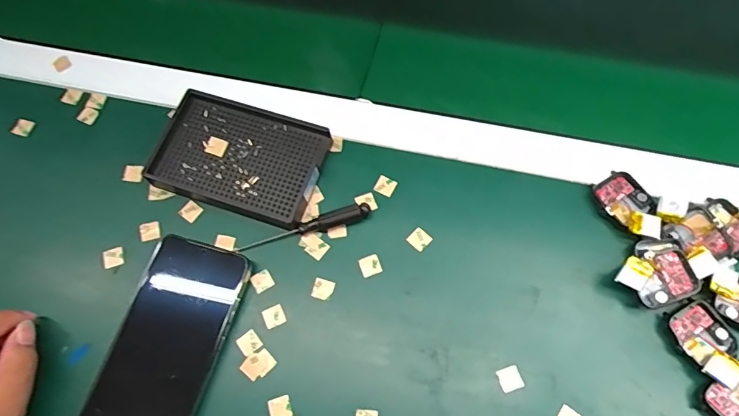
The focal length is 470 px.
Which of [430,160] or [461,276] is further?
[430,160]

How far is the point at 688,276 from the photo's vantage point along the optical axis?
0.343 meters

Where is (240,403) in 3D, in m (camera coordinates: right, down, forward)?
(-0.095, 0.144, 0.345)

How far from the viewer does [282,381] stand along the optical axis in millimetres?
350

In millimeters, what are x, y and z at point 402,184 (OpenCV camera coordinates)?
(29, -20, 405)

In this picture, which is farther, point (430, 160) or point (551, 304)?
point (430, 160)

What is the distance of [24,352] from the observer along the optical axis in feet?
1.089

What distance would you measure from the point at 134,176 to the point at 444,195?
271 mm

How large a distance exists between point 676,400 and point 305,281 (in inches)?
11.22

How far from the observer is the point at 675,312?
35.0 cm

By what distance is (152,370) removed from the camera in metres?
0.345

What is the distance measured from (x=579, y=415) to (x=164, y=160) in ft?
1.256

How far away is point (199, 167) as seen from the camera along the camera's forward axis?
0.402 m

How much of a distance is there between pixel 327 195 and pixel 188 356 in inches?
6.53

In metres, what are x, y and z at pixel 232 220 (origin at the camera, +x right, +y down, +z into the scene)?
(-0.115, 0.011, 0.391)

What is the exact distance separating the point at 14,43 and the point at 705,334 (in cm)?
67.6

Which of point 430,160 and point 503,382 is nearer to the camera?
point 503,382

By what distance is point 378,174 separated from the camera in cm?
40.9

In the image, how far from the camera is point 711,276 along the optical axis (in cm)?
34.5

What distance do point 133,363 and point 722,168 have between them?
516 millimetres

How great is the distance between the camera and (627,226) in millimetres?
369
